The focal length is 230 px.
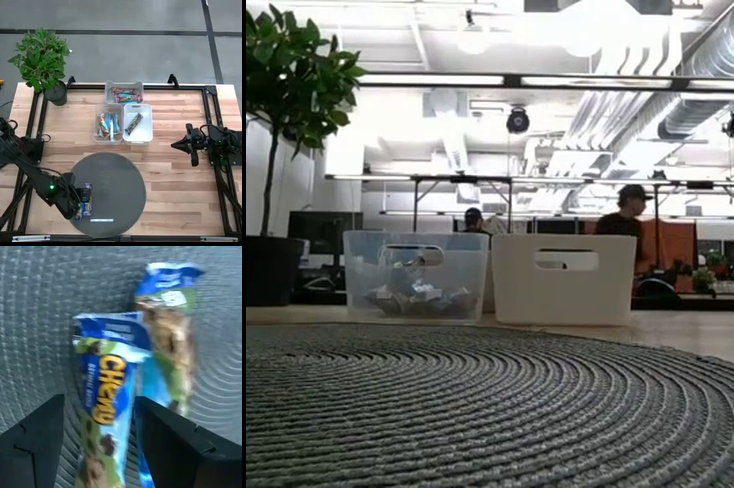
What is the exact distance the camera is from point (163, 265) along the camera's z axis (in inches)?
4.79

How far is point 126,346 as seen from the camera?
10.8 cm

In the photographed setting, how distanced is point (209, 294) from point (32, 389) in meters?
0.123

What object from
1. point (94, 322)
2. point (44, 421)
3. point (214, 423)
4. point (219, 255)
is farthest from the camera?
point (214, 423)

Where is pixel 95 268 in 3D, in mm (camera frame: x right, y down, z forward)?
(-13, -50, 116)

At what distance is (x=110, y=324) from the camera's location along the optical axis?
108 millimetres

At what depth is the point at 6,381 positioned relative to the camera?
0.381ft

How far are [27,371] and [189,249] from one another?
0.371ft

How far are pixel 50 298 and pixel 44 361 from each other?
3.3 centimetres

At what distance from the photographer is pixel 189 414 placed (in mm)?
189

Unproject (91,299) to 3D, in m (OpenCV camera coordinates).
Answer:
(-0.016, -0.036, 0.120)

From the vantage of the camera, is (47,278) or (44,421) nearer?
(44,421)

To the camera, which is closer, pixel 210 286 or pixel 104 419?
pixel 104 419

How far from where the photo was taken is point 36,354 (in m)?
0.117

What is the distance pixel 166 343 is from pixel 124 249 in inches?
2.08

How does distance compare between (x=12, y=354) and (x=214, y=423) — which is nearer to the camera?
(x=12, y=354)

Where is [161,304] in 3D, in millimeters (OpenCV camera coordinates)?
(20, -32, 121)

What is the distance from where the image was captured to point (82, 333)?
0.350 feet

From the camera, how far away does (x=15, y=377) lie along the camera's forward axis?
0.117 metres

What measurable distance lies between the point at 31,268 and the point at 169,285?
7.0 cm

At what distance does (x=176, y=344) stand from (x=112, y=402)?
1.79 inches

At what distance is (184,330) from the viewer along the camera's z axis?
0.125m

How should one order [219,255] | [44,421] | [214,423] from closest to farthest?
[44,421], [219,255], [214,423]
